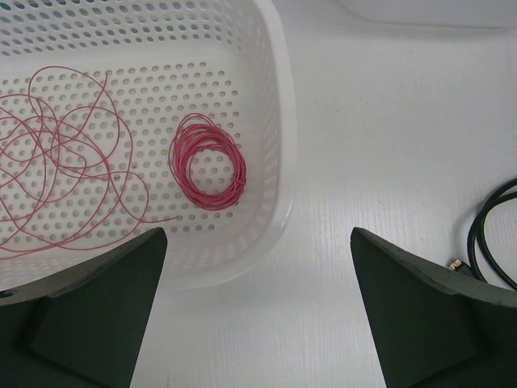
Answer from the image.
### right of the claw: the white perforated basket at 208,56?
nope

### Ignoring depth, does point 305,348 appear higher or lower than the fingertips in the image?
lower

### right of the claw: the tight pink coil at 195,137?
nope

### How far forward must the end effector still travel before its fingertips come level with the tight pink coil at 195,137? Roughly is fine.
15 cm

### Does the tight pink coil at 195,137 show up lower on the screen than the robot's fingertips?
nope

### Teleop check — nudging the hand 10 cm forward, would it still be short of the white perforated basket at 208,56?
yep

